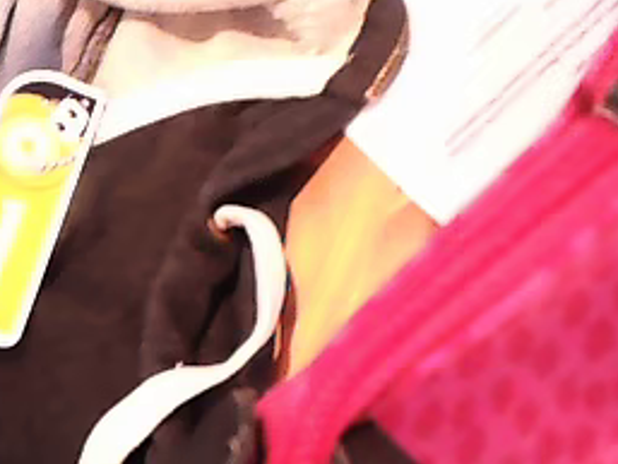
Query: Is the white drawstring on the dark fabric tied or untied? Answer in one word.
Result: Untied
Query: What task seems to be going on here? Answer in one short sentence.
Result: Someone or a robot seems to be sorting or handling clothes.
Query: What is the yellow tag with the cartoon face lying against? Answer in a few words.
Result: Dark brown or black fabric
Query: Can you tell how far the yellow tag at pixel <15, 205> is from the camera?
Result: 378 mm
